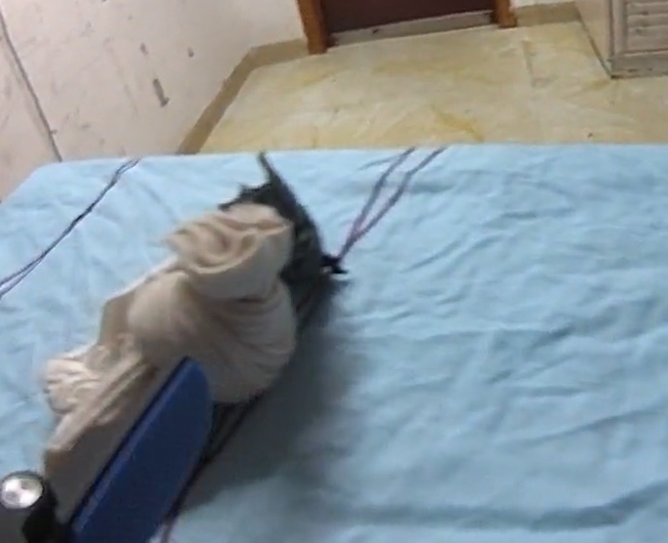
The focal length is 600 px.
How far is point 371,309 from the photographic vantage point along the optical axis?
254 mm

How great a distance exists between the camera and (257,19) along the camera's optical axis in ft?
8.34

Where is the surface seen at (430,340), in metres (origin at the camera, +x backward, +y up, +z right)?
(-0.232, -0.027, 0.037)

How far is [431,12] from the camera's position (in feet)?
7.92

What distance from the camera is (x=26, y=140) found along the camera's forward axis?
1.33 m

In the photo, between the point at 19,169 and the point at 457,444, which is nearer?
the point at 457,444

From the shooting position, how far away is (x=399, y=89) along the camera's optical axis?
83.05 inches

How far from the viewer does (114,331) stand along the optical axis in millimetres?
233

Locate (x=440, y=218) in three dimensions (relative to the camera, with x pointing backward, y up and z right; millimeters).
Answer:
(-285, 25, 51)

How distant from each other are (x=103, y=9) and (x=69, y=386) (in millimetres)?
1708

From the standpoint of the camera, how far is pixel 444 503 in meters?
0.18

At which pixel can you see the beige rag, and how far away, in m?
(213, 313), 0.208 m

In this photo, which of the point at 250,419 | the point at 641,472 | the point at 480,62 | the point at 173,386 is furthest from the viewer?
the point at 480,62

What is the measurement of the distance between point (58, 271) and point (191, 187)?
0.330 feet

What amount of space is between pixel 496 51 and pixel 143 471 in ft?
7.74

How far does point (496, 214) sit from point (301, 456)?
144mm

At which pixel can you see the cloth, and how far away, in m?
[535,421], 0.192 m

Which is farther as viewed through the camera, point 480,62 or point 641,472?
point 480,62

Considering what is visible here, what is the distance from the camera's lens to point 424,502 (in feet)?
0.60
